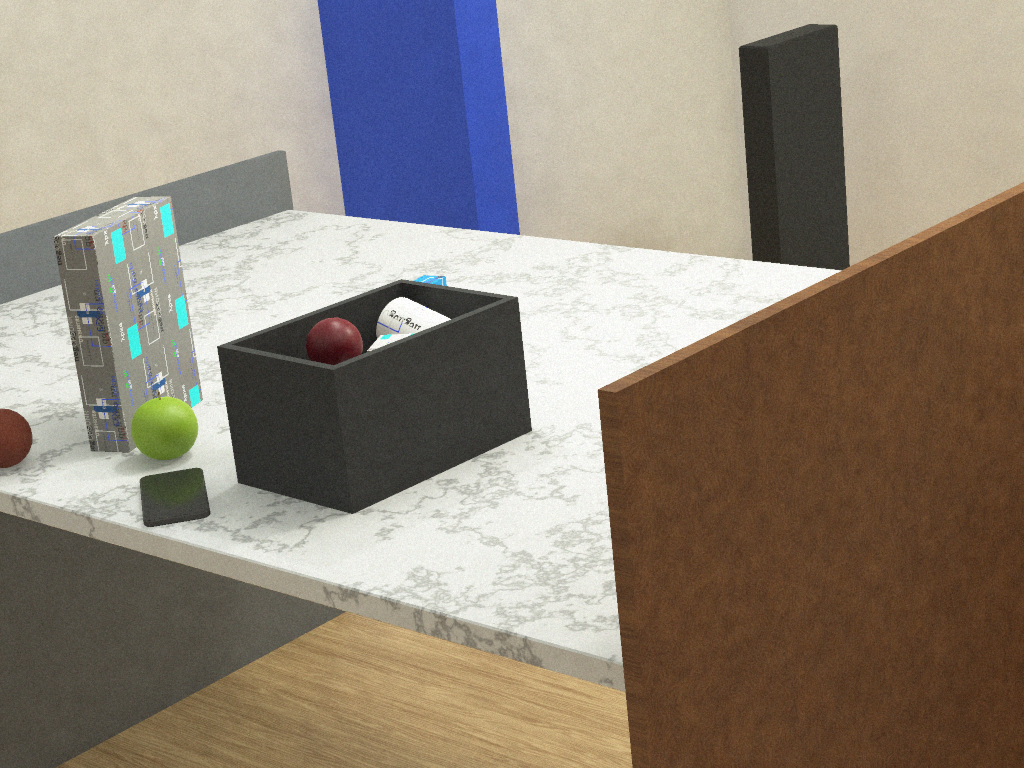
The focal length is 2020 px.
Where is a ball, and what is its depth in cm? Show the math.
Location: (333, 341)
Edges: (306, 341), (361, 341)
Size in the image = 361 − 306 = 55 px
Physical size ≈ 6.4 cm
Distance = focal length × physical size / size in the image = 2020 × 6.4 / 55 = 235.1 cm
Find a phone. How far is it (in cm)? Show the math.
Location: (174, 497)
Edges: (141, 502), (206, 491)
Size in the image = √((206 − 141)² + (502 − 491)²) = 66 px
Physical size ≈ 7.6 cm
Distance = focal length × physical size / size in the image = 2020 × 7.6 / 66 = 232.6 cm
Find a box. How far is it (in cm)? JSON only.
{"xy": [127, 316], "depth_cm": 252.3}
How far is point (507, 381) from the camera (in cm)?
241.2
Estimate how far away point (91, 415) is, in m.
2.533
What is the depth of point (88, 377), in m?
2.515
